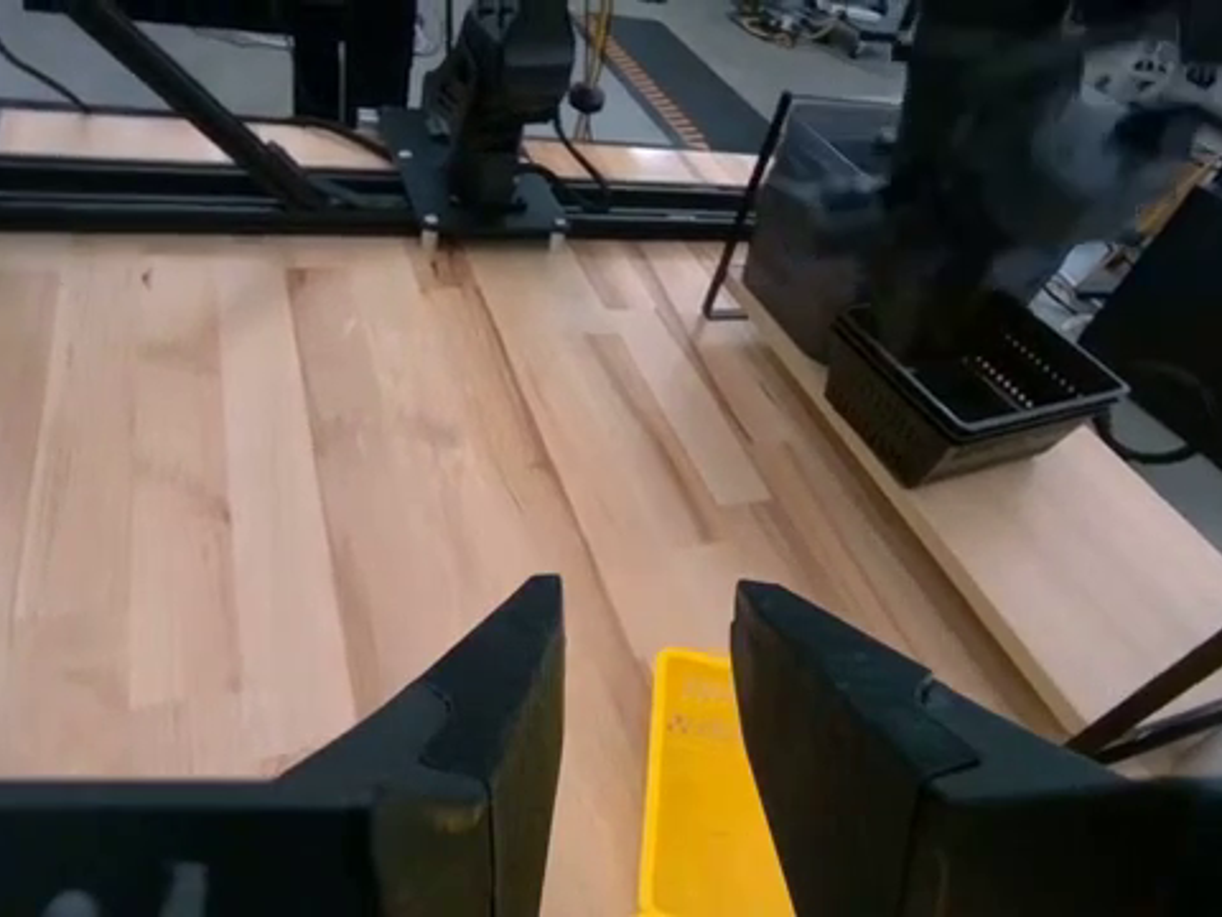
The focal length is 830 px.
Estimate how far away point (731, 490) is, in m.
0.531
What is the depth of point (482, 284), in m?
0.637
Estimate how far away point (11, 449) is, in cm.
43.6
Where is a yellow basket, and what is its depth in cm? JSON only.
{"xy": [714, 877], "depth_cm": 34.9}
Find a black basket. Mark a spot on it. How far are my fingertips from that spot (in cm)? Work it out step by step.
Where the fingertips would meet: pixel (659, 603), depth ~ 10.9 cm
Black basket: pixel (955, 416), depth ~ 46.9 cm
Forward = object depth - fingertip depth = 46.9 - 10.9 = 36.0 cm
Right of the fingertips ~ 20.4 cm
Down from the fingertips ~ -4.5 cm
Total distance = sqrt(forward**2 + right**2 + down**2) = sqrt(36.0**2 + 20.4**2 + (-4.5)**2) = 41.6 cm
